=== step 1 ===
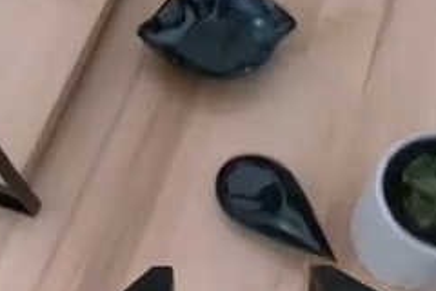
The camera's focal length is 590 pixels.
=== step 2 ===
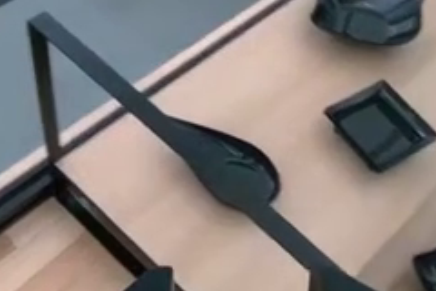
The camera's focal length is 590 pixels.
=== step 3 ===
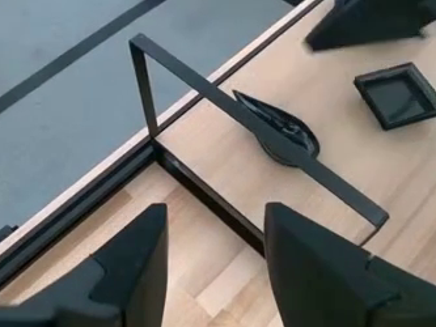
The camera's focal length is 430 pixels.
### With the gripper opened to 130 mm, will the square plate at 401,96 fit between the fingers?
yes

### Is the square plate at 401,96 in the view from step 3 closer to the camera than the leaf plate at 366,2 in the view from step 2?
yes

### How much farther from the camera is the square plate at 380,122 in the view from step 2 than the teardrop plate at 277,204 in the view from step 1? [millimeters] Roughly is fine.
60 mm

